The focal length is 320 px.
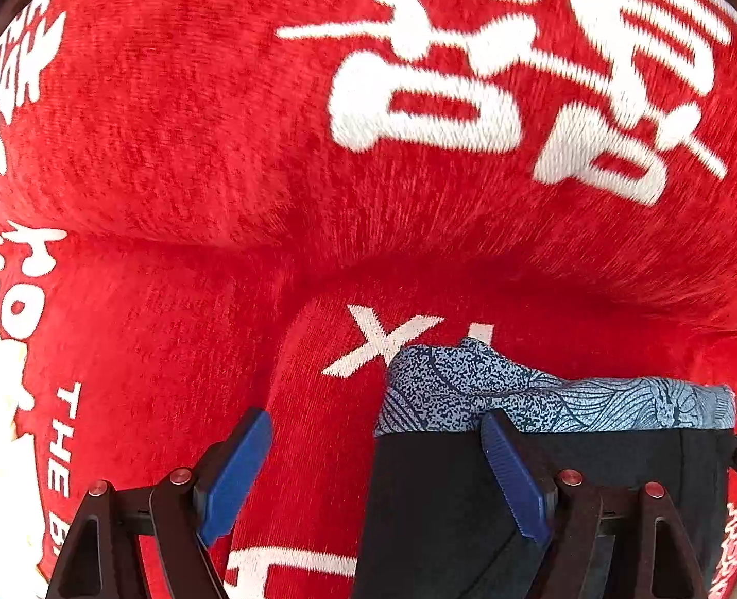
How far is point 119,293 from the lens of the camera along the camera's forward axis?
207 mm

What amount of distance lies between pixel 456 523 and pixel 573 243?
5.37 inches

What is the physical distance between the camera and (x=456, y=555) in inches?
3.48

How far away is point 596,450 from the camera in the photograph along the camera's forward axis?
10.2 cm

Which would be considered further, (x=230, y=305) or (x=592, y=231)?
(x=230, y=305)

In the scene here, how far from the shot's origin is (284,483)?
172 millimetres

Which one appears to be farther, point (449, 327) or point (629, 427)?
point (449, 327)

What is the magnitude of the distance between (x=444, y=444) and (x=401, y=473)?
2.0 cm

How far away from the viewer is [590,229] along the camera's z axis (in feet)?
0.396

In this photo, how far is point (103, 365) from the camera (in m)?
0.182

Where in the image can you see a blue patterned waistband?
(553, 395)

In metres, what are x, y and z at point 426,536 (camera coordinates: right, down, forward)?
(0.022, 0.089, 0.094)

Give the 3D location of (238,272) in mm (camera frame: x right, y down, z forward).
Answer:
(-98, -21, 225)

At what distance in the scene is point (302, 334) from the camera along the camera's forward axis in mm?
219

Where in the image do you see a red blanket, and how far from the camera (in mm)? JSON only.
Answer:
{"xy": [167, 284], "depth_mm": 215}

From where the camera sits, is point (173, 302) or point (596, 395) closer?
point (596, 395)

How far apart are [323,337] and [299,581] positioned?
0.170 m

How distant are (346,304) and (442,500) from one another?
14.6 centimetres

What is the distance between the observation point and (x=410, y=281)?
217mm
